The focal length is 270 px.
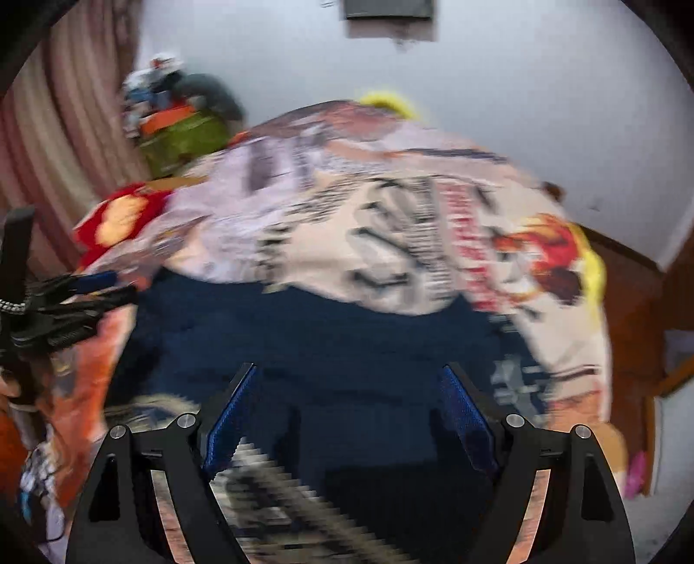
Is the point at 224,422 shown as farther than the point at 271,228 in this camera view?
No

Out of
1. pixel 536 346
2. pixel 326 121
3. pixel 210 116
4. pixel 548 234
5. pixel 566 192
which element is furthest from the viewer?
pixel 210 116

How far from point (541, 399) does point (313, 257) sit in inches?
9.95

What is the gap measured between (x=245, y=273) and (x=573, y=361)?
14.77 inches

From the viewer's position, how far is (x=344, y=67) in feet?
3.114

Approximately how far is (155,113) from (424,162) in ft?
4.728

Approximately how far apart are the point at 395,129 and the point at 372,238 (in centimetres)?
37.7

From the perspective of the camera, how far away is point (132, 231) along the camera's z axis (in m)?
0.444

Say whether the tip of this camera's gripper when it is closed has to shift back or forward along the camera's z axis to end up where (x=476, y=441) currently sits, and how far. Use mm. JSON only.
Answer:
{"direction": "back", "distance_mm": 59}

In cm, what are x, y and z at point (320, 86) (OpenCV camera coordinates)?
(-15.2, -105.1, 106.4)

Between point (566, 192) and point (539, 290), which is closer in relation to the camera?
point (539, 290)

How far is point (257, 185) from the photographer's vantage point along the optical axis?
46.2 centimetres

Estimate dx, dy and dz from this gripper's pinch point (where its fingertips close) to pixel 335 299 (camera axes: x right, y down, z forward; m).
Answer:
(-0.015, -0.030, 0.128)

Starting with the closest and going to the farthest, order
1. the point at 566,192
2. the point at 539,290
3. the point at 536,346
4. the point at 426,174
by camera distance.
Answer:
the point at 536,346
the point at 539,290
the point at 426,174
the point at 566,192

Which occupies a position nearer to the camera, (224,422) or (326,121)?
(224,422)

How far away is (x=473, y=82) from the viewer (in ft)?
2.702

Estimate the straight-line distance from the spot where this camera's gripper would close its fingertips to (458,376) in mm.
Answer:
53

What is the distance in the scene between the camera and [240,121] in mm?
1314

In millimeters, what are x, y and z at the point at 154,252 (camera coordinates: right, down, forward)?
(-329, -67, 359)

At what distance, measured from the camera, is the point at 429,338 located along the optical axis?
0.206 meters

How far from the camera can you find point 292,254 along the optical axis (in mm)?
283

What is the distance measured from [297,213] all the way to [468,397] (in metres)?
0.296

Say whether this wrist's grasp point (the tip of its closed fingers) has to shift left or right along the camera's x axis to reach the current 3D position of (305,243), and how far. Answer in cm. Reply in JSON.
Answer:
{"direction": "left", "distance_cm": 4.9}

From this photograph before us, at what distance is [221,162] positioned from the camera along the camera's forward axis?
1.711ft

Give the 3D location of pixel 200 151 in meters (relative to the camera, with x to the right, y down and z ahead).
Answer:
(-0.864, -0.814, 1.206)

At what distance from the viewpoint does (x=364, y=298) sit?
25.7 cm

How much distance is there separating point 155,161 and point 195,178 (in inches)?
34.34
